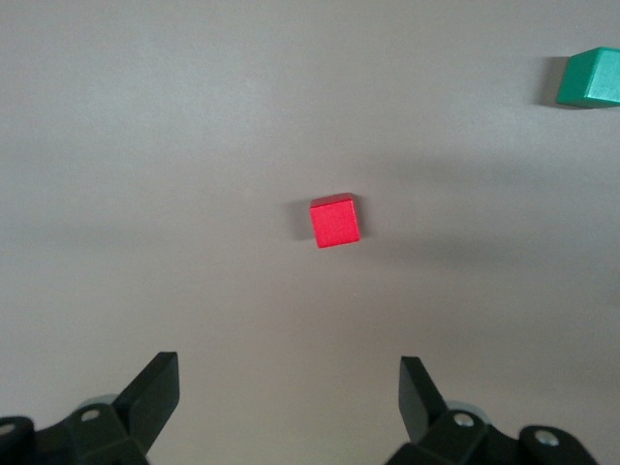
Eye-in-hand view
- Specify the displacement of the fingertips to the red block, resolved along the gripper's left-right, up-down and forward-back axes.
(A) 3 cm to the right, 7 cm up, 27 cm forward (B) 3 cm to the left, 7 cm down, 27 cm forward (C) 3 cm to the right, 7 cm down, 27 cm forward (D) 3 cm to the left, 7 cm up, 27 cm forward
- A
- Specify the displacement of the fingertips to the green cube, resolved along the gripper's left-right, up-down and forward-back axes.
(A) 29 cm to the left, 20 cm down, 23 cm forward (B) 29 cm to the right, 20 cm down, 23 cm forward (C) 29 cm to the left, 20 cm up, 23 cm forward (D) 29 cm to the right, 20 cm up, 23 cm forward
- D
